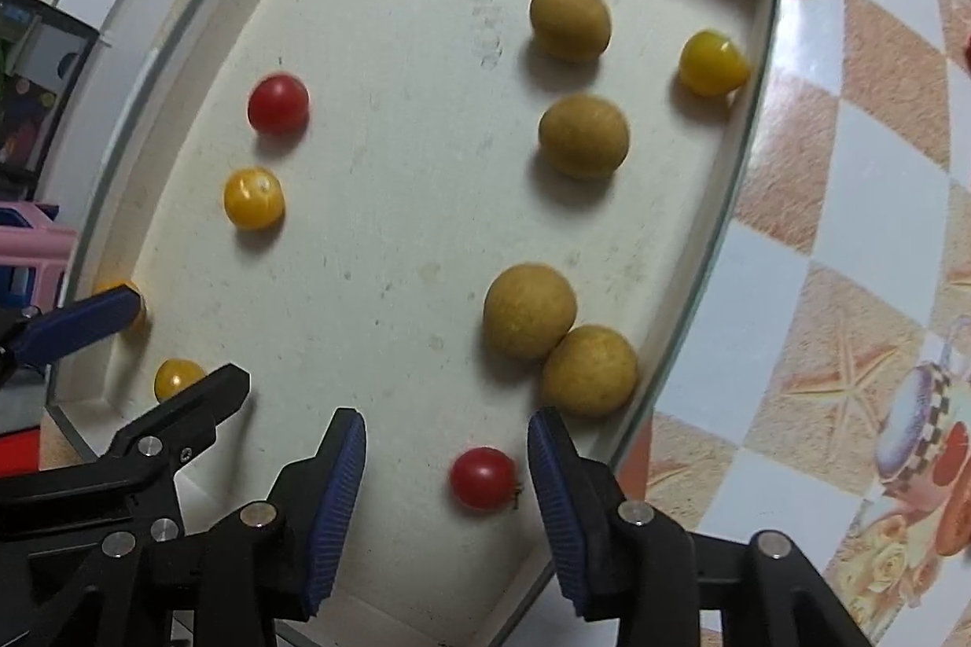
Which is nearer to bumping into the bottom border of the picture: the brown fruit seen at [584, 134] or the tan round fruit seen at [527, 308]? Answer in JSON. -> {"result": "the tan round fruit"}
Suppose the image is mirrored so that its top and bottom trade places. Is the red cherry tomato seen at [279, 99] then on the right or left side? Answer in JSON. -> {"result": "left"}
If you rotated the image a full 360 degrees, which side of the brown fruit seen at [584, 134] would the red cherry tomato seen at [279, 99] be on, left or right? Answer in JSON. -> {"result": "left"}
